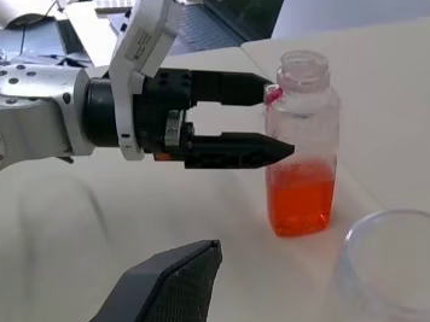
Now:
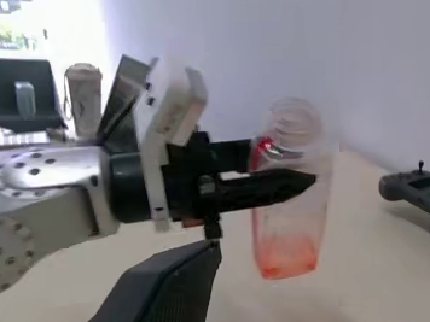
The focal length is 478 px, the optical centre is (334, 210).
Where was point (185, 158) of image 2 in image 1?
moved
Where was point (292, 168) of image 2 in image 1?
moved
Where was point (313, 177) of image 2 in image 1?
moved
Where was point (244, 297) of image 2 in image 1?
hidden
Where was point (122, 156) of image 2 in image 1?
moved
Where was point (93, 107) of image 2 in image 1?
out of view
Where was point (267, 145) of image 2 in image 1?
moved
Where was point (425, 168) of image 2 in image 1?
out of view
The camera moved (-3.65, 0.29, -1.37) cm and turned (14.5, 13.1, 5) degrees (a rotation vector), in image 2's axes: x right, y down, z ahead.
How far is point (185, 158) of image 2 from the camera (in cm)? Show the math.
Match in image 1: it moved, so can't triangulate
Depth ≈ 32.5 cm
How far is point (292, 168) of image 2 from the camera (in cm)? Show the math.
Match in image 1: it moved, so can't triangulate
Depth ≈ 35.6 cm
